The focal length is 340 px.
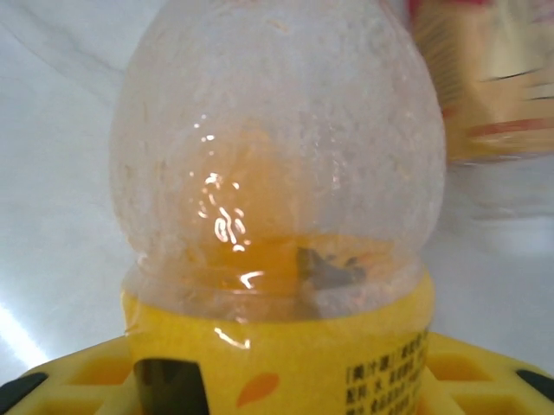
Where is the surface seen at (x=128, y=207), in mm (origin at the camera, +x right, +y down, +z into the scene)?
(-72, 0, 169)

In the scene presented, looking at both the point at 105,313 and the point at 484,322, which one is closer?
the point at 105,313

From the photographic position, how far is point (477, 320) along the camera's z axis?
19.1cm

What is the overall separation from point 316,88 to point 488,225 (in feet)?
0.41

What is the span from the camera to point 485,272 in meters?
0.19

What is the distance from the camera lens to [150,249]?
170 mm

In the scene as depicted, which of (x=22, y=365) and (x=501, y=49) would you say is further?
(x=22, y=365)

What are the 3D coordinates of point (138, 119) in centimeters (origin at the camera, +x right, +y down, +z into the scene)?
(-6.8, -4.5, 17.1)

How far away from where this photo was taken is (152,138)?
171 mm

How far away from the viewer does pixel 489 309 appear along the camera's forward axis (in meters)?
0.19

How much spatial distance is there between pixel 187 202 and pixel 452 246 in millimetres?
147

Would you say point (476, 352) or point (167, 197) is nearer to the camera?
point (476, 352)

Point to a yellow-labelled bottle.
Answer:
[277, 216]

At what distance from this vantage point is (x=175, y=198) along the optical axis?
6.64 inches

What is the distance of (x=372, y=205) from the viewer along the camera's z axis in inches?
7.19

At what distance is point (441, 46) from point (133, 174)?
15.6 centimetres

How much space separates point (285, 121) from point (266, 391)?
14.2cm

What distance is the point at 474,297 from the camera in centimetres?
19.2
